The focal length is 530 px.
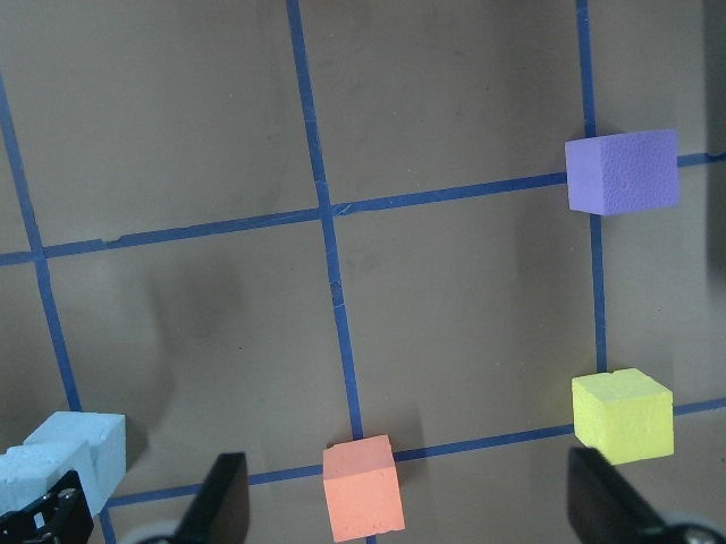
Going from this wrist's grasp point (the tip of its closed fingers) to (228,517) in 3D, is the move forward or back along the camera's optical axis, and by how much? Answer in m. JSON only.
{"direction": "back", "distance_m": 0.034}

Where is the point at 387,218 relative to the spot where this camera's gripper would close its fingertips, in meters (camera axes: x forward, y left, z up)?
(0.299, -0.007, 0.105)

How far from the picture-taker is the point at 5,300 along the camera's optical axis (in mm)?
450

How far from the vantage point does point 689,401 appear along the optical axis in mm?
514

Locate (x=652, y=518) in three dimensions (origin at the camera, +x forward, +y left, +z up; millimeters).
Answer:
(111, -61, -52)

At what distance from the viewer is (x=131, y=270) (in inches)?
17.80

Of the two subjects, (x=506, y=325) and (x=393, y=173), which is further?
(x=506, y=325)

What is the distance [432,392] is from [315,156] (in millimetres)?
240

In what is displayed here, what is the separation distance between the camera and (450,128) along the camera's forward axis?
0.45 metres

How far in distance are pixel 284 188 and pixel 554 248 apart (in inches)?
9.67

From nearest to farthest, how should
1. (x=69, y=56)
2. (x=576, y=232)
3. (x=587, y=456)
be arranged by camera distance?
(x=587, y=456) < (x=69, y=56) < (x=576, y=232)

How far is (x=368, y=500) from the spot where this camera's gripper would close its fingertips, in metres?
0.31

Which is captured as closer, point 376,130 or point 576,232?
point 376,130

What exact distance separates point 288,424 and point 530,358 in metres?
0.23

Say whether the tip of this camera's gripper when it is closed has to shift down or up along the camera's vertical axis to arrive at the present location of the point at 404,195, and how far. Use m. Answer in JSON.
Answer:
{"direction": "up", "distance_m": 0.124}

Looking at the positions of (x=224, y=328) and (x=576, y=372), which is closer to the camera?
(x=224, y=328)

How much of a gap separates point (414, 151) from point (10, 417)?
42.9 cm

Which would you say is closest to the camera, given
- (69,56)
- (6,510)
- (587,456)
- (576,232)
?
(587,456)

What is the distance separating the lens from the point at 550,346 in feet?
1.62

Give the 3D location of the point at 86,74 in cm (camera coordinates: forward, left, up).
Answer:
(42.1, 22.3, 15.9)

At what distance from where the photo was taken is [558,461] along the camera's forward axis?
516 millimetres

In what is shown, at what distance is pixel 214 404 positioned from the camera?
0.48 metres

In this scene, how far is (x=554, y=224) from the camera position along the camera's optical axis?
0.47 meters

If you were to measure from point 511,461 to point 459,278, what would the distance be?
7.54 inches

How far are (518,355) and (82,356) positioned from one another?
393 mm

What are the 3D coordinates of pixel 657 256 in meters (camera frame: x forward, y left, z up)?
(0.484, -0.268, 0.014)

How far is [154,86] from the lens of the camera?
42.7cm
